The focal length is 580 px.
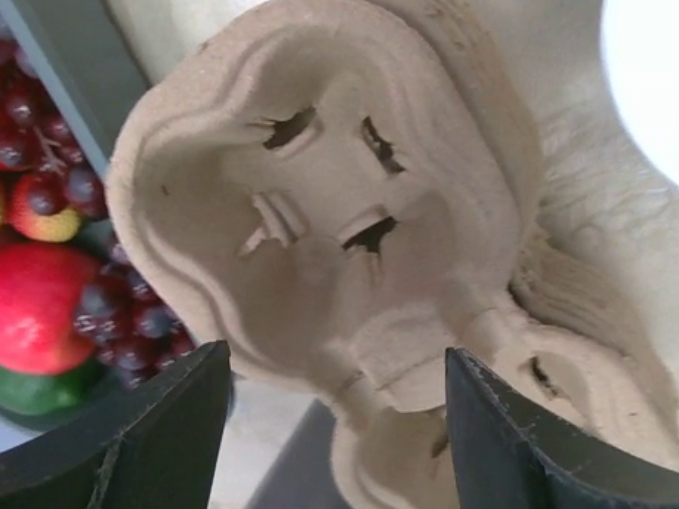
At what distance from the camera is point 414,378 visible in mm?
177

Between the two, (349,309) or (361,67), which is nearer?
(361,67)

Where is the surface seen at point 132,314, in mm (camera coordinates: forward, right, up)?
(296, -104, -30)

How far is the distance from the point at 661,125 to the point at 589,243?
12.4 centimetres

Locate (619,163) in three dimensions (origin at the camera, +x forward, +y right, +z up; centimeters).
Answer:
(21.3, 10.6, 3.4)

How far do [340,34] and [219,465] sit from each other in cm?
39.0

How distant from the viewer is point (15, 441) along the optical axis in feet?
1.476

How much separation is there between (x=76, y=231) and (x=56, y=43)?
13.0 cm

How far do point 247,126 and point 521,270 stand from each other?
0.094m

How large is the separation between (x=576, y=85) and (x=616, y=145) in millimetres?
28

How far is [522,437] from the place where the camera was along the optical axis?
0.082 m

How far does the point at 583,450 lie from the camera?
77 millimetres

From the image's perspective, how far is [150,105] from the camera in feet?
0.507

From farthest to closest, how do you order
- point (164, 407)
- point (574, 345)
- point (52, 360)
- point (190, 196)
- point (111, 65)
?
1. point (52, 360)
2. point (111, 65)
3. point (190, 196)
4. point (574, 345)
5. point (164, 407)

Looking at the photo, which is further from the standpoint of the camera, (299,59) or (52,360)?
(52,360)

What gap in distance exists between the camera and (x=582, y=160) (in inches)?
8.58

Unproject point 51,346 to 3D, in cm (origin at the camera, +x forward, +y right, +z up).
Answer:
(32.9, -16.1, -5.2)

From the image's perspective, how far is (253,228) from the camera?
0.652ft

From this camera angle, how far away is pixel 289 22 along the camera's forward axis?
5.57 inches

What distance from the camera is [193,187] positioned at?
0.618 ft

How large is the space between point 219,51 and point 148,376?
0.225 m

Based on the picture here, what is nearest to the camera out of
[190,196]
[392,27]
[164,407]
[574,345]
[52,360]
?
[164,407]

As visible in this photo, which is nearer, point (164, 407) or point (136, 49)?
point (164, 407)
